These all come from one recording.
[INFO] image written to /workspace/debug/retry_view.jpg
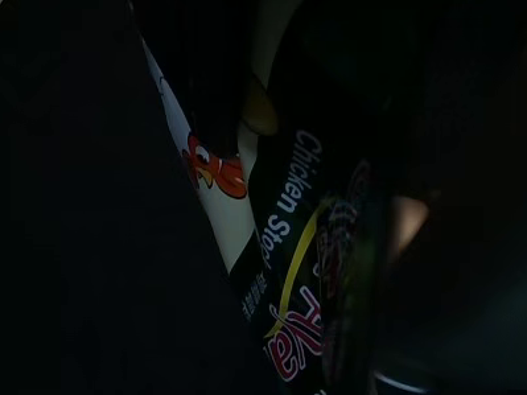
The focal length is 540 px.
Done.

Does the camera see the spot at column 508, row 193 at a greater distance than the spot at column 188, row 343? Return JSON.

{"value": false}

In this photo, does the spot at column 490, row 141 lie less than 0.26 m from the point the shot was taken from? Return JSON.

{"value": true}

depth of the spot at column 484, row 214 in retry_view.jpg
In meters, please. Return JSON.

{"value_m": 0.133}

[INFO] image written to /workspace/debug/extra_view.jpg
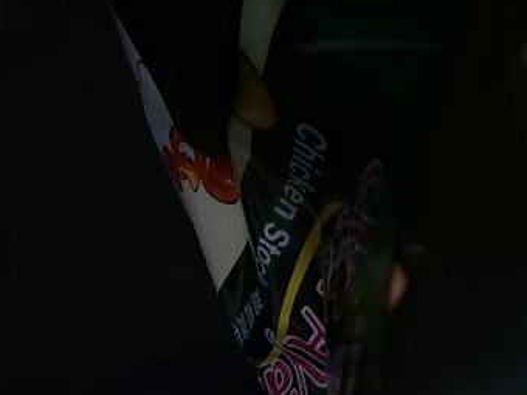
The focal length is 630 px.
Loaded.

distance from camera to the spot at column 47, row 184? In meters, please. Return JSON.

{"value_m": 0.570}

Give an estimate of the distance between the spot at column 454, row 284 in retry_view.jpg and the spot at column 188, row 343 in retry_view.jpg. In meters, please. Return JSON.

{"value_m": 0.559}

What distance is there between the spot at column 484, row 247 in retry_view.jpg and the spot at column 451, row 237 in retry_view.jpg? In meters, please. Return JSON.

{"value_m": 0.010}

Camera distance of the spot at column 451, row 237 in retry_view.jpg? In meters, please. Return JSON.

{"value_m": 0.127}

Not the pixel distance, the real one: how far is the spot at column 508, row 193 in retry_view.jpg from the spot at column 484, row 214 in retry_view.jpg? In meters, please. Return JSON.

{"value_m": 0.016}

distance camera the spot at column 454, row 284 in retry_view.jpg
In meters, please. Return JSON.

{"value_m": 0.127}

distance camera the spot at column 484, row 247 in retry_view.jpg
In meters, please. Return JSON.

{"value_m": 0.118}

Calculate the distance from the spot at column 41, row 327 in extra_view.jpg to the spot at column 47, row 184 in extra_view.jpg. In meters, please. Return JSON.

{"value_m": 0.136}

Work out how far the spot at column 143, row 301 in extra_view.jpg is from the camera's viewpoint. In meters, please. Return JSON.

{"value_m": 0.580}

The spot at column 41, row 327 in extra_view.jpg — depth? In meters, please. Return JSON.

{"value_m": 0.581}

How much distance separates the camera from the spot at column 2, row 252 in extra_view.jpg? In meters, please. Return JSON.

{"value_m": 0.574}

